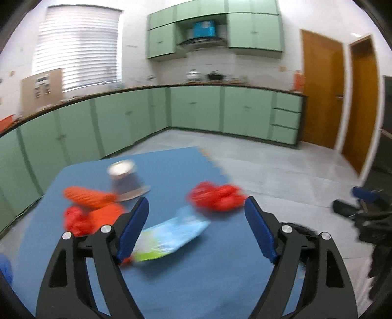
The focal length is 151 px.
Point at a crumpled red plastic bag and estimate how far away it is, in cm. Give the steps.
Pixel: (215, 197)
Edge pixels: (215, 211), (218, 185)
Apparent span = √((218 - 215)² + (211 - 185)²) = 26 px
Real span ≈ 4.3 cm
Distance = focal length × real span / apparent span = 151 × 4.3 / 26 = 25.0 cm
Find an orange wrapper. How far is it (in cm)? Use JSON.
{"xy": [91, 196], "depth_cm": 22.3}
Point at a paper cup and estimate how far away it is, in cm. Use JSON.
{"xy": [126, 180], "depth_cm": 26.6}
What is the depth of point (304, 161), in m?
1.510
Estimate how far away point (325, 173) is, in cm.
123.8
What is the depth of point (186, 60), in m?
2.409
